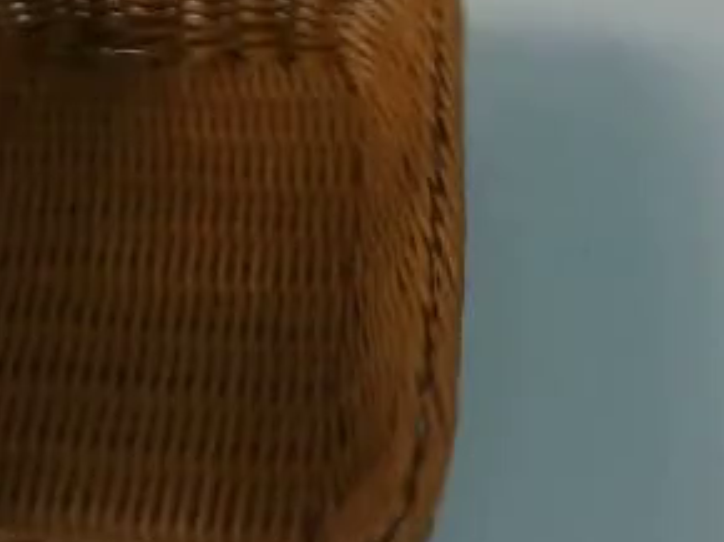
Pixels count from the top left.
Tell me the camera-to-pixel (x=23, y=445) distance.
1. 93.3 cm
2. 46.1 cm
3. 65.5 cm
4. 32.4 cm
2
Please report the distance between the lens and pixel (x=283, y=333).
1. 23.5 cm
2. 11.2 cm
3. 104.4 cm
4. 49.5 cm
4
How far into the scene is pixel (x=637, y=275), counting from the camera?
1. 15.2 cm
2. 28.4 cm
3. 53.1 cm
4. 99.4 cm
3
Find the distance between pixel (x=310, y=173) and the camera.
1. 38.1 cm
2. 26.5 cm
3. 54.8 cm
3
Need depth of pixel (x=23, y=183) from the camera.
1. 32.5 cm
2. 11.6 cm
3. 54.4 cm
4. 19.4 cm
3
